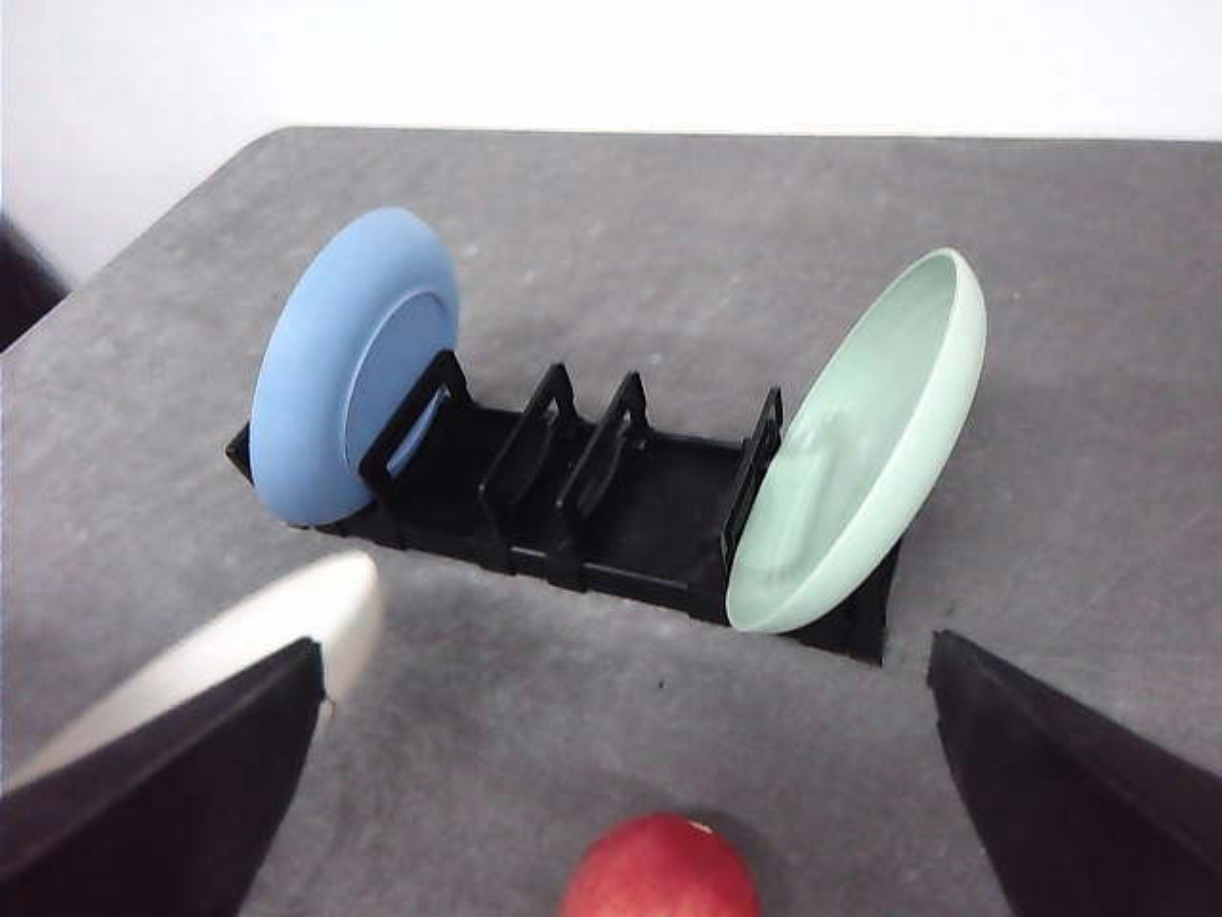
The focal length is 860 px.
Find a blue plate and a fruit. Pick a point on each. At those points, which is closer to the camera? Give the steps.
Blue plate: at (371, 310), depth ≈ 46.0 cm
Fruit: at (659, 864), depth ≈ 33.3 cm
Comparison: 33.3 < 46.0
Closer to the camera: fruit
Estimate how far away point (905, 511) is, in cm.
32.4
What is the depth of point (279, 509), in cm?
47.9
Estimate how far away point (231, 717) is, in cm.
9.4
